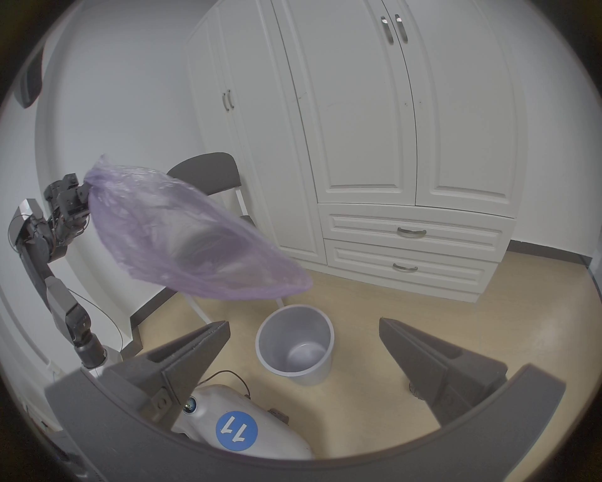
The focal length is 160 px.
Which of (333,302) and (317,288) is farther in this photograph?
(317,288)

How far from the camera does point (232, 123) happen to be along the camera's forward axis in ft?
2.334

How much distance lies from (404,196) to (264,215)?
0.746 meters

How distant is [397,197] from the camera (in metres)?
0.519

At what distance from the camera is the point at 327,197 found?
676 millimetres

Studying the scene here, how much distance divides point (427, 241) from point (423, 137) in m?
0.367

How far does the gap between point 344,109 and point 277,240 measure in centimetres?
78.8

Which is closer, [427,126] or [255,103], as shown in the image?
[427,126]

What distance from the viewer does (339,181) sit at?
0.613m

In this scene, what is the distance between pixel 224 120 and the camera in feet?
2.372

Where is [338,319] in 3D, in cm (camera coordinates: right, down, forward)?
(16.9, 35.3, 68.6)

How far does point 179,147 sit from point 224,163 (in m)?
0.501

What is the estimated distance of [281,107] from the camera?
0.548 meters

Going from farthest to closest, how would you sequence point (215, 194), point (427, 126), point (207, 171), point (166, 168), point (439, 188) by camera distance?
point (215, 194), point (166, 168), point (207, 171), point (439, 188), point (427, 126)

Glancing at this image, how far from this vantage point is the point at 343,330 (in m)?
0.633

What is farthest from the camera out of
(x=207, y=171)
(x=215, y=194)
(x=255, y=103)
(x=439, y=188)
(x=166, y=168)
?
(x=215, y=194)

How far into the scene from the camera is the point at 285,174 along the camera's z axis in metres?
0.727

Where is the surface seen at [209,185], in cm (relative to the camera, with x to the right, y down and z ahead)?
(-45.9, -28.4, 72.6)

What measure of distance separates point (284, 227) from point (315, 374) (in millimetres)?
725

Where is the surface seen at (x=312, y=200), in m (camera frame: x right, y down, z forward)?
(0.051, -0.189, 0.728)

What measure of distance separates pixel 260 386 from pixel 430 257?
83.4 cm

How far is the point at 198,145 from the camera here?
0.912 m

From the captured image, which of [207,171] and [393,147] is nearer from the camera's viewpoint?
[393,147]
